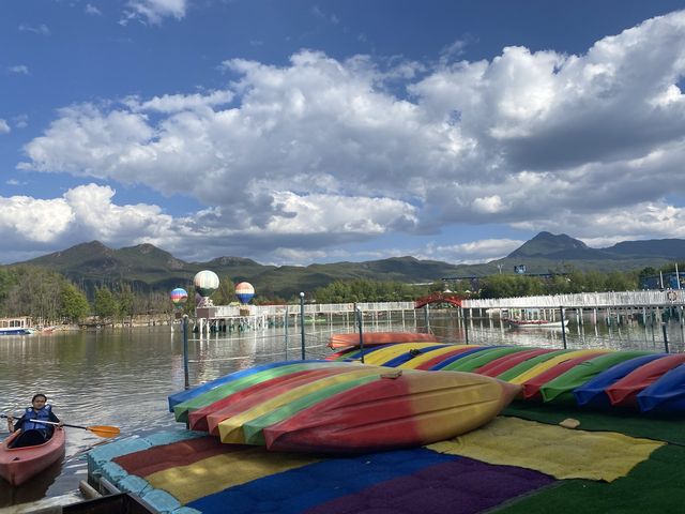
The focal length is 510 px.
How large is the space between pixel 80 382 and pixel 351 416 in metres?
18.9

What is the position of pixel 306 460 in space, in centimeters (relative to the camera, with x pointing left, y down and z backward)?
(48, 273, -680)

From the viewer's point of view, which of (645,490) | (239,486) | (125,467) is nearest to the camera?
(645,490)

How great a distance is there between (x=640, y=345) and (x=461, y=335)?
1448 cm

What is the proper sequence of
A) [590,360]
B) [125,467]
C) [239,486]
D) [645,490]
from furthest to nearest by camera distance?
[590,360] → [125,467] → [239,486] → [645,490]

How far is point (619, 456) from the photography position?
6.00 m

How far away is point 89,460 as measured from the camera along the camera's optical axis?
8.09 metres

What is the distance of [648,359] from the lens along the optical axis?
8938mm

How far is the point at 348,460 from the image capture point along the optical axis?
21.8ft

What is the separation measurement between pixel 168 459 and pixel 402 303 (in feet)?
171

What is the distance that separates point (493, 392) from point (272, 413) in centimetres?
345

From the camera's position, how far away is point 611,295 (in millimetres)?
33125

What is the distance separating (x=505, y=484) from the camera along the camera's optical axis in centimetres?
538

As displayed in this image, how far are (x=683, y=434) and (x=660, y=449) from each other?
910 mm

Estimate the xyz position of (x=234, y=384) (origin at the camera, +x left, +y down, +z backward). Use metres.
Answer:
(2.00, 2.38, -9.45)

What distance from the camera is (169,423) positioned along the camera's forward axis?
12203 mm

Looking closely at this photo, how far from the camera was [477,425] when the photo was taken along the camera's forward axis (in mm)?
7730

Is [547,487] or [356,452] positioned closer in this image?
[547,487]

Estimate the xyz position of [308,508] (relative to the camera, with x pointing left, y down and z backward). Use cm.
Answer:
(34, 255, -517)

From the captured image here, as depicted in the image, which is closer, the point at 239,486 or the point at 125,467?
the point at 239,486

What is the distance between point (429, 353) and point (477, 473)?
23.9 ft

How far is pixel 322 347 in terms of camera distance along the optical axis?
34.2 metres

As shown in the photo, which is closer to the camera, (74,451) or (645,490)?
(645,490)
